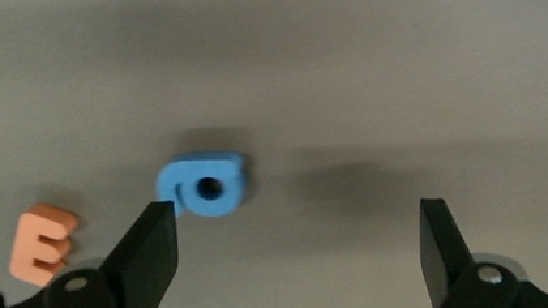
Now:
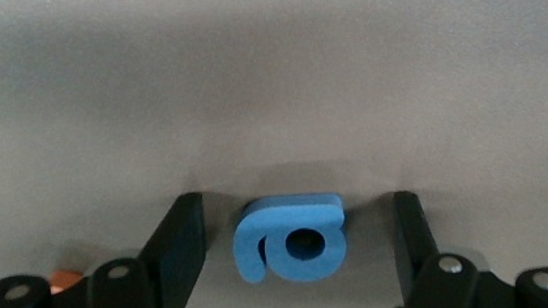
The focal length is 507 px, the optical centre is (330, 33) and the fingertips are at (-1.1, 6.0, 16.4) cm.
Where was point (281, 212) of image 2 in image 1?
[191, 165]
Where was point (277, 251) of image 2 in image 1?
[190, 193]
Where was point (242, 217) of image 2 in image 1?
[164, 167]
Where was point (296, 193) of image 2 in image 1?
[207, 151]
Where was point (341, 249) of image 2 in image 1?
[236, 193]
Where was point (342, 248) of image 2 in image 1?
[238, 192]
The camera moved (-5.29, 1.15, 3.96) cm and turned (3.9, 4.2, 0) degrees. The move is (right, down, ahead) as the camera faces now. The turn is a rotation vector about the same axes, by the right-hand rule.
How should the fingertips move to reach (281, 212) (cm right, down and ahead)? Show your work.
Match in image 1: (191, 165)
Lens distortion: small
Corrected for the turn = (191, 165) rotated by (-3.9, -4.2, 0) degrees = (147, 206)
Disparity in x = 147 - 281 = -134 px
Pixels from centre = 147 - 330 = -183 px
Depth = (focal length · move right - pixels from centre · move ahead) / disparity = (507 · (-5.29) - (-183) · 3.96) / (-134) = (-2682.03 - (-724.68)) / (-134) = -1957.35 / (-134) = 14.6 cm
Right of the camera = (x - centre x) · depth / focal length = (281 - 330) · 14.6 / 507 = -1.4 cm
Down from the camera = (y - centre y) · depth / focal length = (212 - 33) · 14.6 / 507 = 5.2 cm
Offset = (right, down, depth) - fingertips = (-1.4, 5.2, 14.6) - (-1.1, 6.0, 16.4) = (-0.3, -0.8, -1.8) cm
Would closing now pinch that exact spot? yes
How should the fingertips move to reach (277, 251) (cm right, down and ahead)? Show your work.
Match in image 1: (190, 193)
Lens distortion: small
Corrected for the turn = (190, 193) rotated by (-3.9, -4.2, 0) degrees = (145, 236)
Disparity in x = 145 - 277 = -132 px
Pixels from centre = 145 - 330 = -185 px
Depth = (focal length · move right - pixels from centre · move ahead) / disparity = (507 · (-5.29) - (-185) · 3.96) / (-132) = (-2682.03 - (-732.6)) / (-132) = -1949.43 / (-132) = 14.8 cm
Right of the camera = (x - centre x) · depth / focal length = (277 - 330) · 14.8 / 507 = -1.5 cm
Down from the camera = (y - centre y) · depth / focal length = (251 - 33) · 14.8 / 507 = 6.4 cm
Offset = (right, down, depth) - fingertips = (-1.5, 6.4, 14.8) - (-1.1, 6.0, 16.4) = (-0.4, 0.4, -1.6) cm
Would closing now pinch that exact spot? yes
